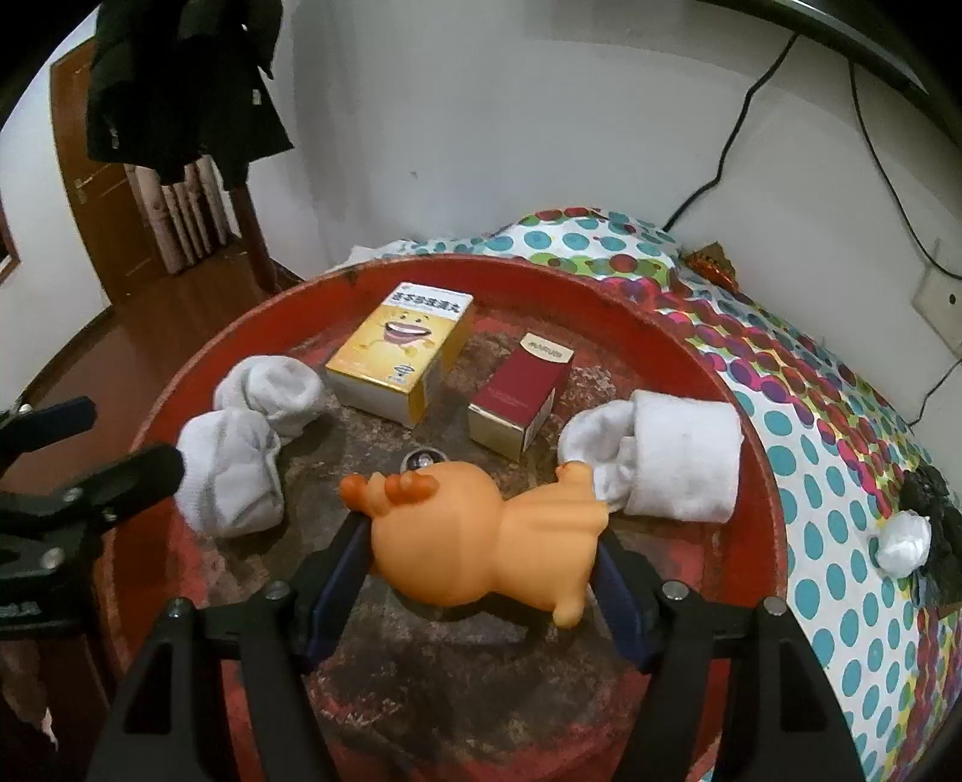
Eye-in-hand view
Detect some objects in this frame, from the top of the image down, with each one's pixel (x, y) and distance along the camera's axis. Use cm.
yellow medicine box: [392, 366]; 18.0 cm
dark red box: [505, 416]; 16.2 cm
white sock: [230, 486]; 12.4 cm
small round metal object: [673, 589]; 7.1 cm
small round metal object: [276, 590]; 6.9 cm

